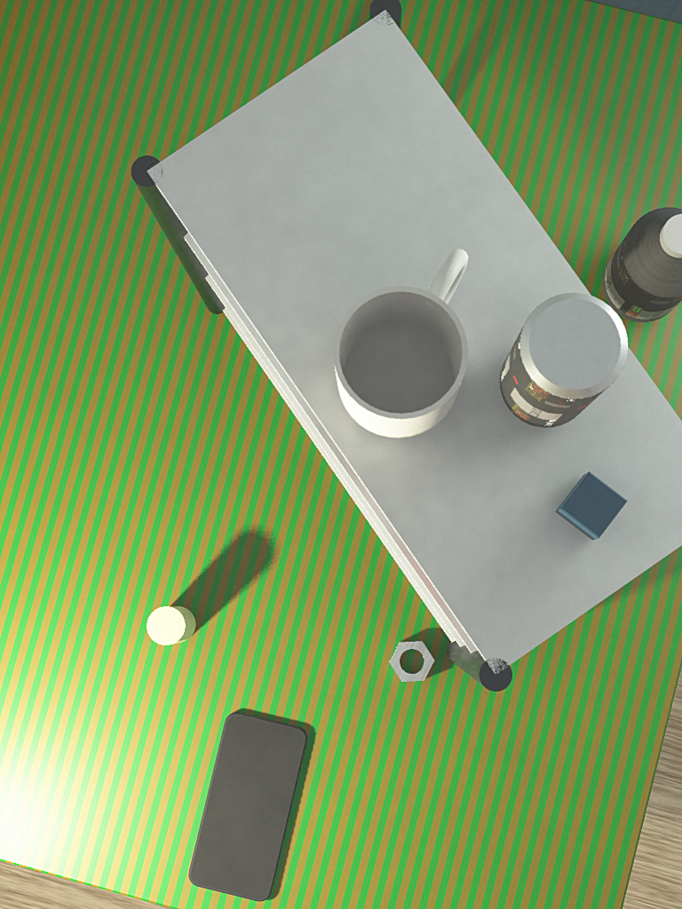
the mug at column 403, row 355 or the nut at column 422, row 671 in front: the mug
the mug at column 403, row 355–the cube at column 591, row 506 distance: 0.14 m
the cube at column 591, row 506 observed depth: 0.85 m
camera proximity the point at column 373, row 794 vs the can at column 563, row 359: the can at column 563, row 359
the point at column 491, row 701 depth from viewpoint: 1.26 m
